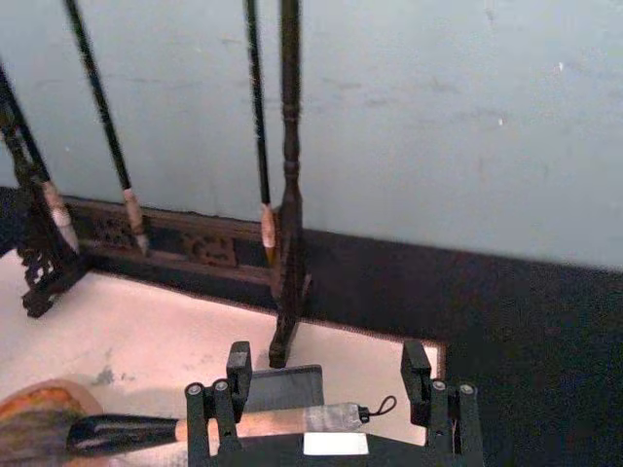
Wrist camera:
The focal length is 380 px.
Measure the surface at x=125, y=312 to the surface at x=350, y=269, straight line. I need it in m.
0.239m
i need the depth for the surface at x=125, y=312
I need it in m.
0.380m
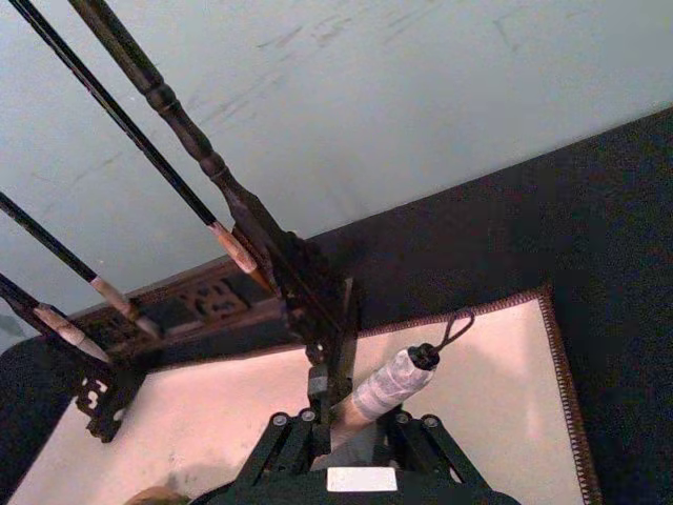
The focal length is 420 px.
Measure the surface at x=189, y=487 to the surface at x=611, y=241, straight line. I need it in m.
0.321m
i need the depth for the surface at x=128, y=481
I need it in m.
0.327m
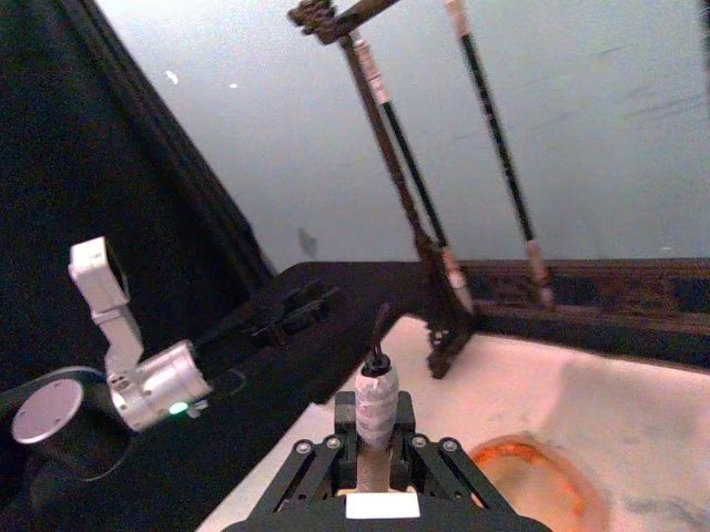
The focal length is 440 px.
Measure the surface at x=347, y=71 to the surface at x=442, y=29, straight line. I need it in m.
0.154m
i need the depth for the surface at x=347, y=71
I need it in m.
0.579m
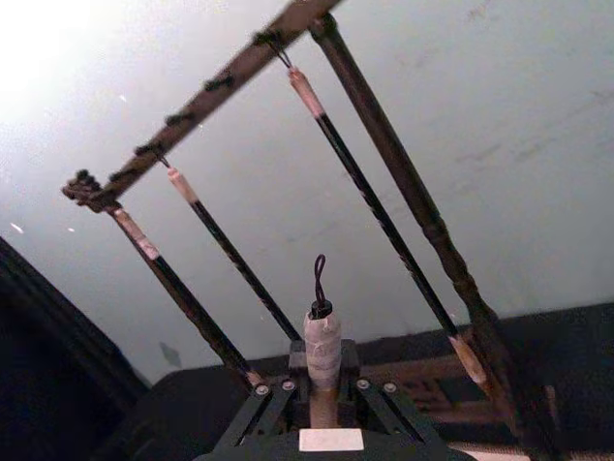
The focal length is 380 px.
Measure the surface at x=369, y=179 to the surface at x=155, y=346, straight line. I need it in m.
0.663m
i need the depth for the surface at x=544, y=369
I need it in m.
0.335m
